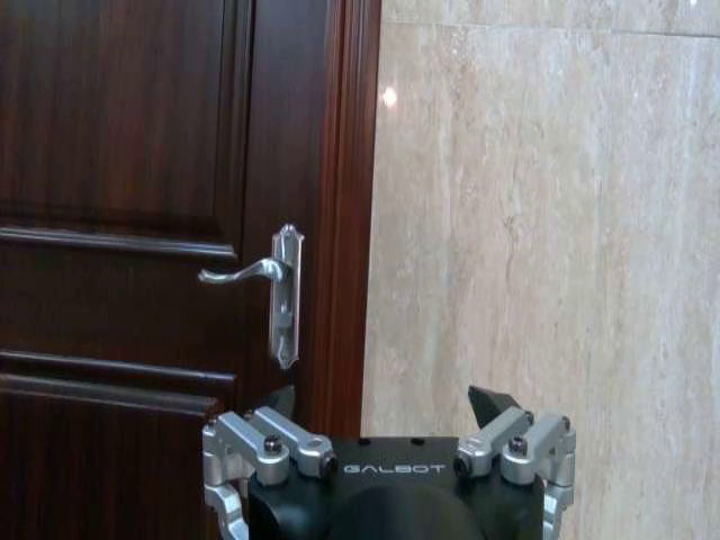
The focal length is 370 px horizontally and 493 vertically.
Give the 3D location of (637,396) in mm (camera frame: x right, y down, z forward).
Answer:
(297, 99, 392)

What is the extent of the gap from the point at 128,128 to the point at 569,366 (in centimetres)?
63.3

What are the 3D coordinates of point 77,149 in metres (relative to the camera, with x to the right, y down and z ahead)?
(-0.427, -0.141, 0.538)

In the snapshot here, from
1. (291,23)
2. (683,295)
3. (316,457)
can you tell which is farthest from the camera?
(291,23)

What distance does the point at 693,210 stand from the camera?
387mm

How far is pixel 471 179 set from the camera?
1.314ft

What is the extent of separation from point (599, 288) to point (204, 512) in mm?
566

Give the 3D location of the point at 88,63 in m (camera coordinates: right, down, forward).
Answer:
(-0.409, -0.235, 0.536)

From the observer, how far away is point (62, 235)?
53.8 cm

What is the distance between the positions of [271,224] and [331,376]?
0.682 feet

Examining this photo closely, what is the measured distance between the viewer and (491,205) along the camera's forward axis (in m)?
0.399

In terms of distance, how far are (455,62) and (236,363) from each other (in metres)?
0.410

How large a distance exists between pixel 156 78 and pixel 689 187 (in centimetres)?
68.1

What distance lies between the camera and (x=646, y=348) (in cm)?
39.1

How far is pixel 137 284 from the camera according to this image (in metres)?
0.530

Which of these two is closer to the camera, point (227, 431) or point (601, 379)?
point (227, 431)

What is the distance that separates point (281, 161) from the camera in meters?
0.513

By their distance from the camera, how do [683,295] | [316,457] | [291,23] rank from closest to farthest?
[316,457] → [683,295] → [291,23]

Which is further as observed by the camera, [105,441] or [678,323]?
[105,441]

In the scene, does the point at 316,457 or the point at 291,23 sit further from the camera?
the point at 291,23

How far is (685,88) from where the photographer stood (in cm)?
38.6

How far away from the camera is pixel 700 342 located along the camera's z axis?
387mm

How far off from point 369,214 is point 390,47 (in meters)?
0.146
